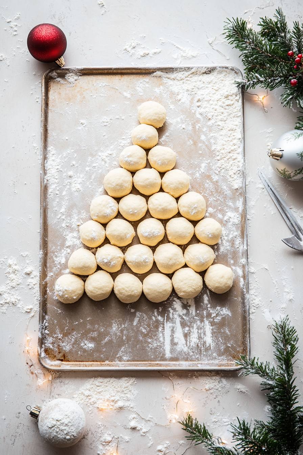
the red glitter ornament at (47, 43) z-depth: 0.605 m
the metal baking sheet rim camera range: 0.631 m
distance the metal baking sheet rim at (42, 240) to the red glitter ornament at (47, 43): 0.290 m
